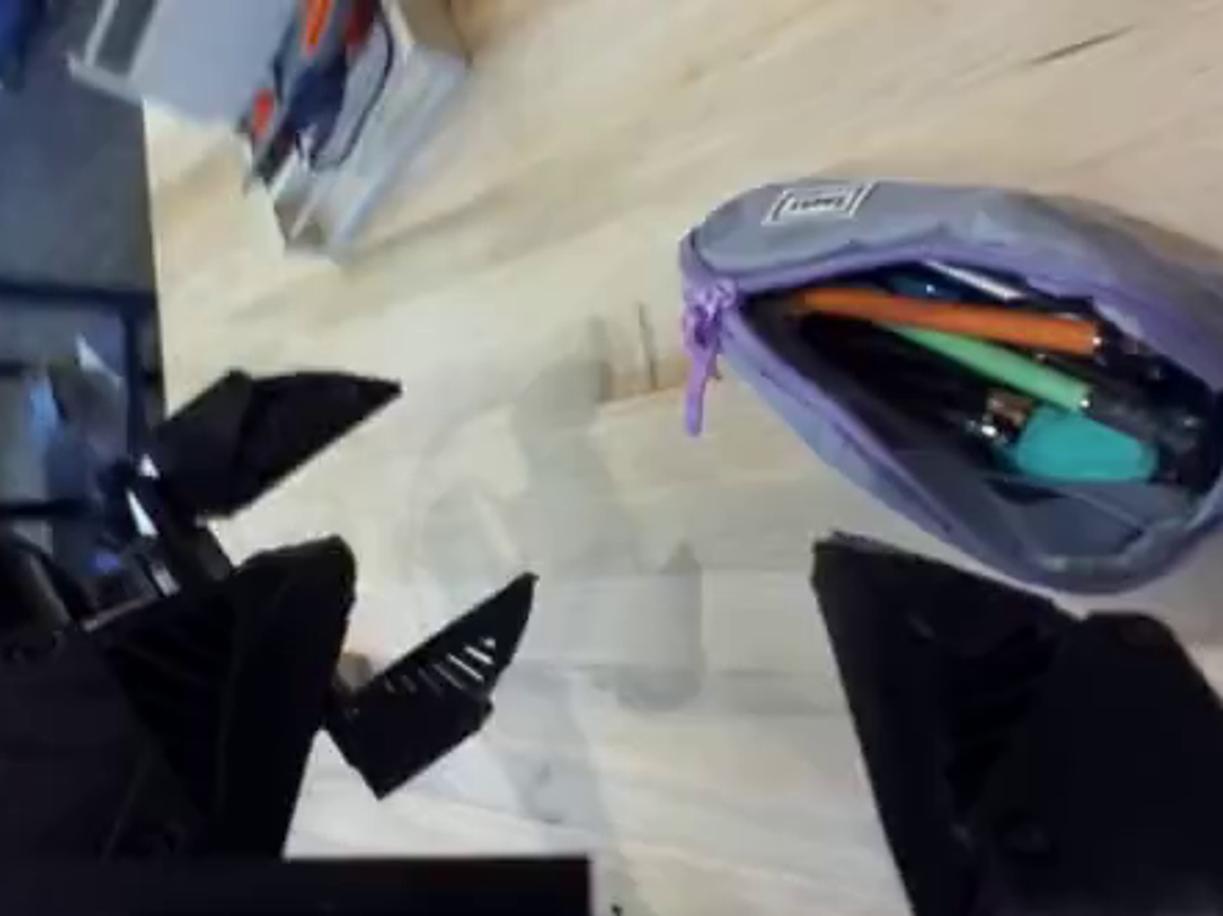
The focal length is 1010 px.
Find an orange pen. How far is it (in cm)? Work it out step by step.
Location: (955, 319)
Endpoints: (805, 293), (1097, 339)
Apparent size = sqrt((1097 - 805)^2 + (339 - 293)^2) = 296 px
Actual size ≈ 10.2 cm
Distance = focal length * actual size / apparent size = 1010 * 10.2 / 296 = 34.8 cm
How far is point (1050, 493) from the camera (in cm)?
33.4
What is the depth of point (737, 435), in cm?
47.4
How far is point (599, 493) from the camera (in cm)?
54.1
